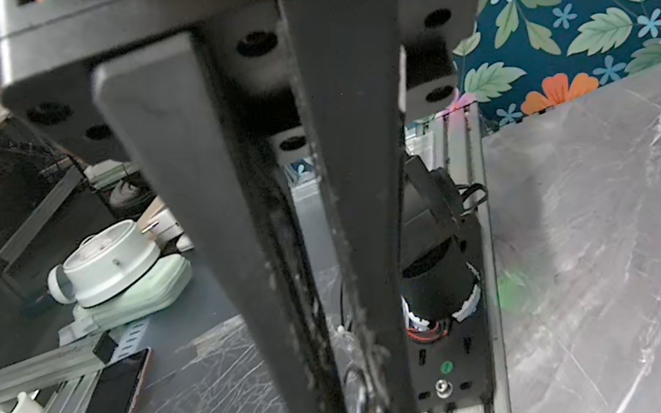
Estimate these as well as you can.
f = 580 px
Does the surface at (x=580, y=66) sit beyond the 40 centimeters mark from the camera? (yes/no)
Yes.

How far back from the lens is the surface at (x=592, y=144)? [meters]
0.572

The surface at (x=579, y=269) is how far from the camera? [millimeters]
471

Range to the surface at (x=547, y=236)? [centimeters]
51.8

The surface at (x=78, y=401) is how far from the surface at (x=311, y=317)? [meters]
0.713

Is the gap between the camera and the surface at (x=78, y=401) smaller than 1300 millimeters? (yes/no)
Yes.

